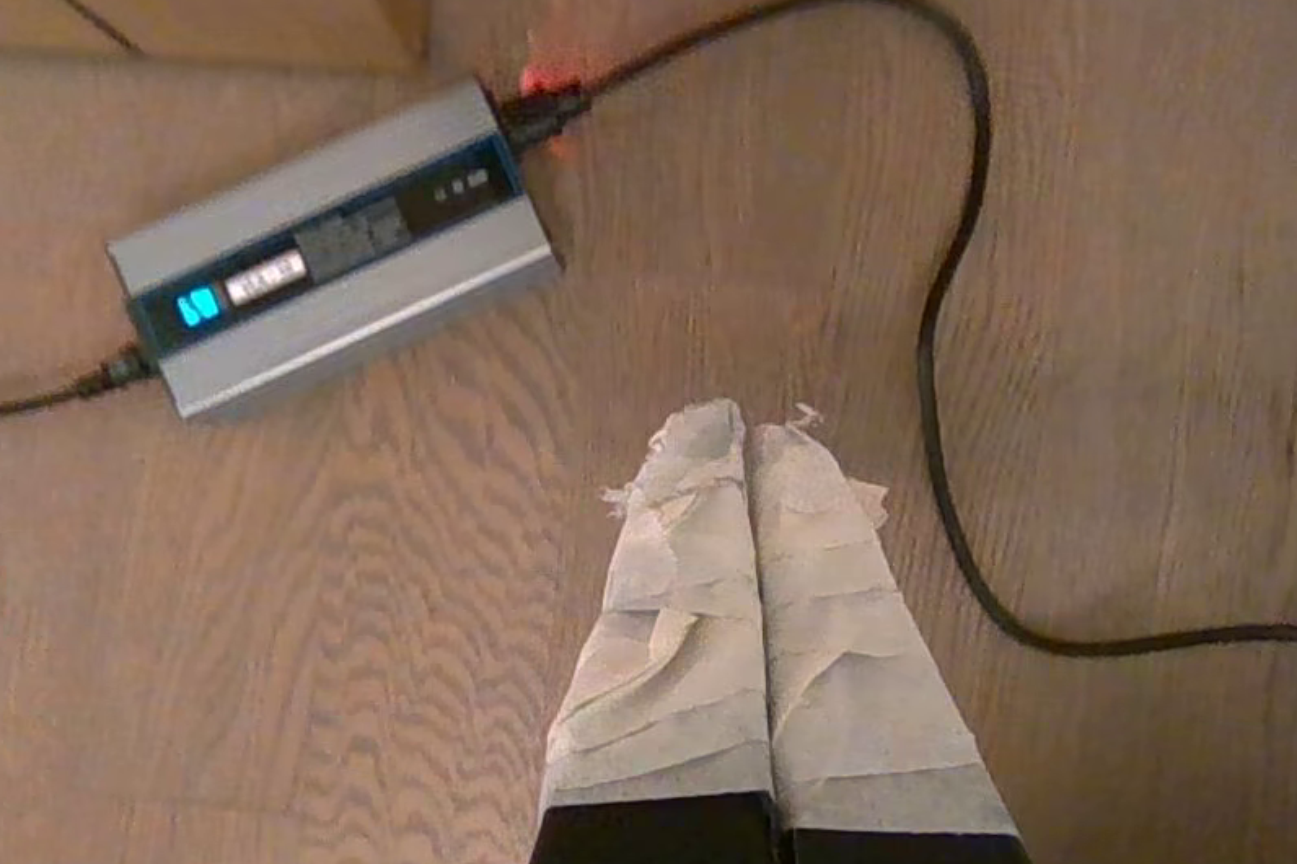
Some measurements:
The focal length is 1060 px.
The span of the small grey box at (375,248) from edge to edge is 10.6 centimetres.
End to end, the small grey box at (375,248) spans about 20.9 centimetres.
